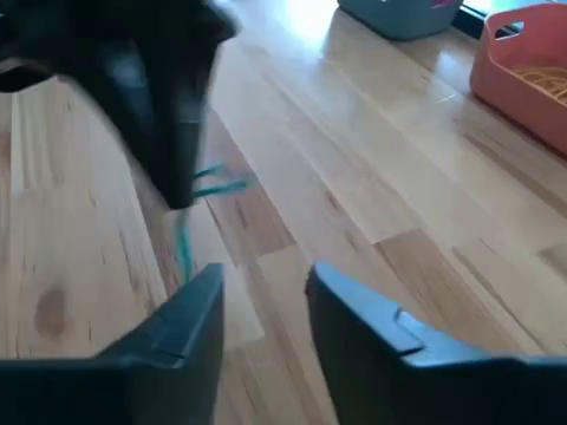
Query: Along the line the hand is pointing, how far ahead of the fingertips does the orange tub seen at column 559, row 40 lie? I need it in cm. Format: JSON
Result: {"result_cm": 29}
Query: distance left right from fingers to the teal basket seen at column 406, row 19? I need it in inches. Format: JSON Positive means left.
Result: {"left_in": -7}
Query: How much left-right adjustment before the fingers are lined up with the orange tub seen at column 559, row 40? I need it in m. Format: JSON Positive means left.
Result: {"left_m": -0.29}
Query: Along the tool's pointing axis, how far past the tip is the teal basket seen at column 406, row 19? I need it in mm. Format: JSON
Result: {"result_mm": 358}
